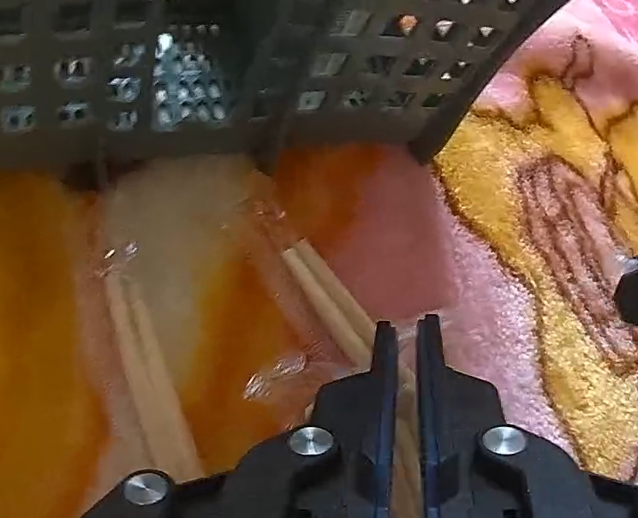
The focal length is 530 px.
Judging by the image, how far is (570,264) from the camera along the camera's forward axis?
18.5 centimetres

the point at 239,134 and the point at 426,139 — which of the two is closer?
the point at 239,134

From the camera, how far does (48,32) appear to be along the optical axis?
0.290 feet

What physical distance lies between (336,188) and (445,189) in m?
0.04

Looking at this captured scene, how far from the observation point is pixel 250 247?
0.14m

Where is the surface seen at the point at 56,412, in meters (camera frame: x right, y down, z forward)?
(-0.062, 0.036, 0.109)

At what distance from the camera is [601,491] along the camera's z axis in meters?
0.07

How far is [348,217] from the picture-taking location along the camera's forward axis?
0.16 metres

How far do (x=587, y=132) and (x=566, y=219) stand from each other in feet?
0.21

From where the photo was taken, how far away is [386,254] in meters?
0.16

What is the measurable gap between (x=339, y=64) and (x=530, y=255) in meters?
0.10

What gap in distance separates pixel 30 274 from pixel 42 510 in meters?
0.06

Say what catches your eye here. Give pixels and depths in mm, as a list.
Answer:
- dark green lattice utensil basket (103, 13): 88 mm

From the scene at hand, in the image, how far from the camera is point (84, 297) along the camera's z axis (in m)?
0.12

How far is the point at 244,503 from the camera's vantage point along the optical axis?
0.07 meters

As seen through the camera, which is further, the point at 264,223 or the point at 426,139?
the point at 426,139

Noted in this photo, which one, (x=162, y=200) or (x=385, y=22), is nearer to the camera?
(x=385, y=22)

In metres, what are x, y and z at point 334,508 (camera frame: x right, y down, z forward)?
(0.001, 0.036, 0.071)
